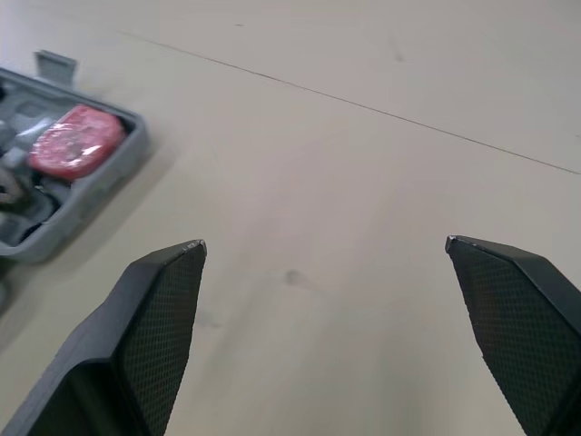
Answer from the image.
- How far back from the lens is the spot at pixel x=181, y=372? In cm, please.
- roughly 7.9 cm
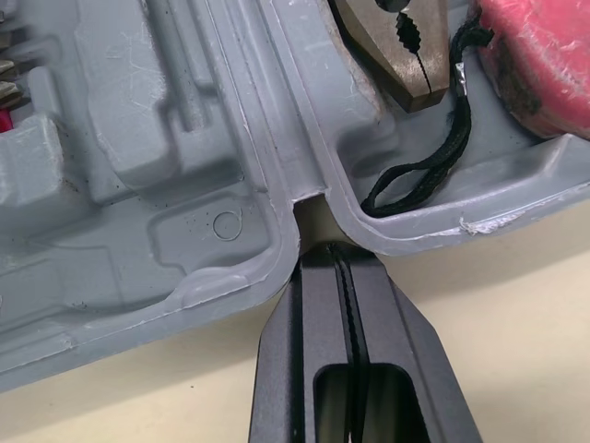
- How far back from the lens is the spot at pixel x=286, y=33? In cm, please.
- roughly 9.0 cm
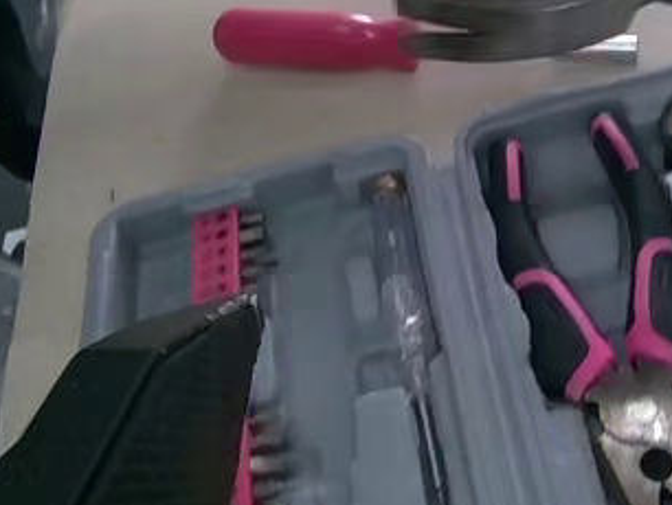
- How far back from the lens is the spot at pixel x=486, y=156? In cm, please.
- roughly 29.3 cm
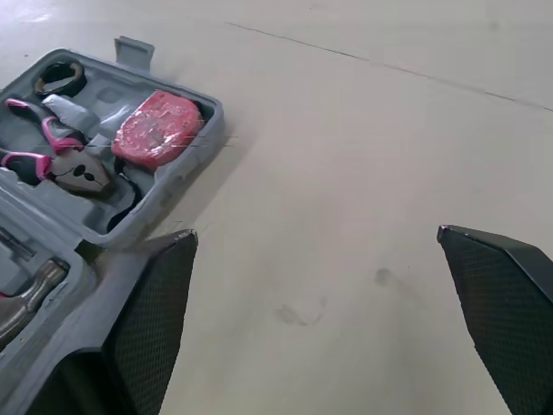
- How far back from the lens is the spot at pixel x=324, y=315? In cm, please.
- roughly 18.3 cm
